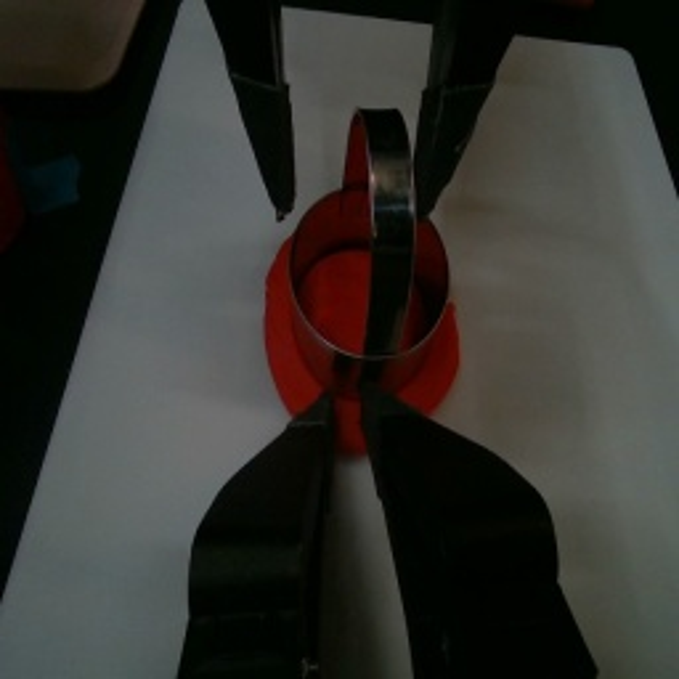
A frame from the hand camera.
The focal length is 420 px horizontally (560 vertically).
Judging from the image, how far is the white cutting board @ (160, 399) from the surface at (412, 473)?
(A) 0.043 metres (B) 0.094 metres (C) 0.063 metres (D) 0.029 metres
(B)

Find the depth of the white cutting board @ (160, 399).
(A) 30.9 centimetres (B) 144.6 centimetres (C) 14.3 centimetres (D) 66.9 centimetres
(C)

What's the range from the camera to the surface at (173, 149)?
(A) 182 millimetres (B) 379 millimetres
(A)

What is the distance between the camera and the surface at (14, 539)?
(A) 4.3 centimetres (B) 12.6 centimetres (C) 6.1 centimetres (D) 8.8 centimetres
(B)

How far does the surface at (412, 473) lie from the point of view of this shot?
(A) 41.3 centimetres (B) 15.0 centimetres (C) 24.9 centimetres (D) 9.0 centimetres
(D)

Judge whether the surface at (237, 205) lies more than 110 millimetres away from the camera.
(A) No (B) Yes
(B)

